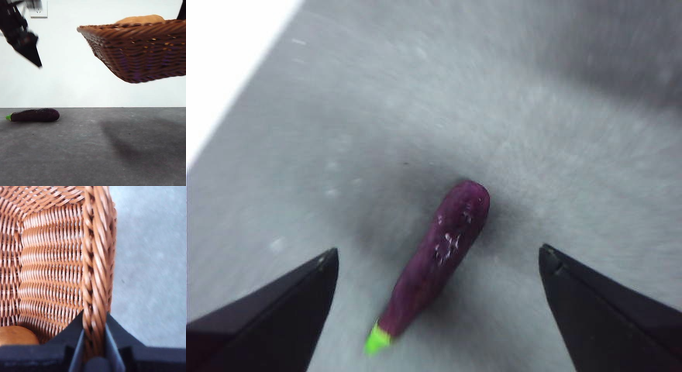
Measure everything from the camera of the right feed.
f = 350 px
[request] Are the gripper fingertips closer than 300 mm to the eggplant at (442, 252)?
[reply] Yes.
